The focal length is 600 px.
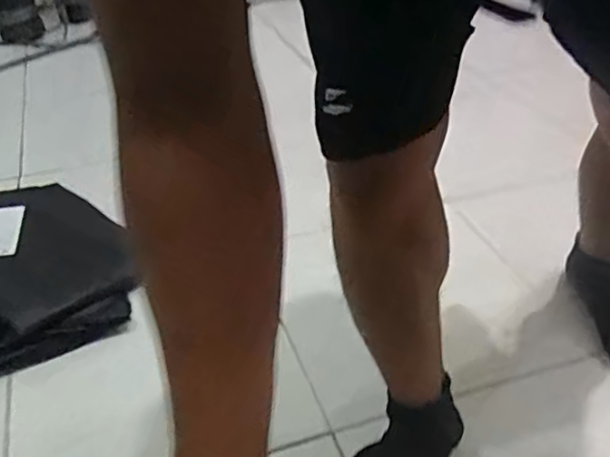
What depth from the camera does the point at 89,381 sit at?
0.816 metres

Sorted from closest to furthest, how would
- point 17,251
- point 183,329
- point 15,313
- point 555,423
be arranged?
point 183,329, point 555,423, point 15,313, point 17,251

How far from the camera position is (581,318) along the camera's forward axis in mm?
905

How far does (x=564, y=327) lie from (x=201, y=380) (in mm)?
703

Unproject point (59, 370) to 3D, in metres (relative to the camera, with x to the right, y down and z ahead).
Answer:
(-0.343, 0.198, 0.812)

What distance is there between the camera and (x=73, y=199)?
1.112 meters

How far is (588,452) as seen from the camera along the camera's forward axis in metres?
0.757

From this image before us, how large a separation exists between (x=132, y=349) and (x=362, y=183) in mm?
489

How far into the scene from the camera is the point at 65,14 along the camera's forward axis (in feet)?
6.458

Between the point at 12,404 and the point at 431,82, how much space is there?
0.657 meters

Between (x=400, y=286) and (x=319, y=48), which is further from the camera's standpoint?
(x=400, y=286)

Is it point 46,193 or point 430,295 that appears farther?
point 46,193

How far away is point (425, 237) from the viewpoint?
1.882 feet

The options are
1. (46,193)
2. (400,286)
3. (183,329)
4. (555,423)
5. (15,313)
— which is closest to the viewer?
(183,329)

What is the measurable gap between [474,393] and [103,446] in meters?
0.503

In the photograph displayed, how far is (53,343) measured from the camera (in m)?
0.847

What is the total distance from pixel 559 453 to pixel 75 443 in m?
0.608

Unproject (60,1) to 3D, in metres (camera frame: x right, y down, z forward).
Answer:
(-0.829, -0.771, 1.972)

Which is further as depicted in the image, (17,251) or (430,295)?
(17,251)

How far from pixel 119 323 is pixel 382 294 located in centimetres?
47.0

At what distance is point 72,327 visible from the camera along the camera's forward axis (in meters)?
0.873

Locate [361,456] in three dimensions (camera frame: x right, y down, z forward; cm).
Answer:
(6.6, 26.7, 70.5)

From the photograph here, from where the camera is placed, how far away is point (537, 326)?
90.2 cm
